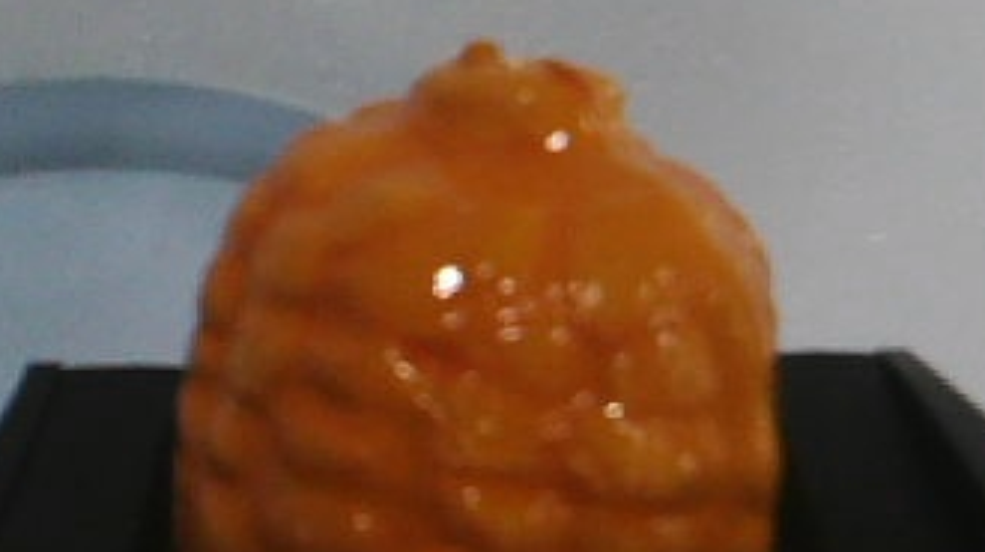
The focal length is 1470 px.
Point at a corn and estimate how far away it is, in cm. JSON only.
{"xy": [479, 458], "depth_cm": 8.8}
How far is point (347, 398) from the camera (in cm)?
9.0
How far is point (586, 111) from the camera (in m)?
0.100
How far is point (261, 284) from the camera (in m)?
0.096
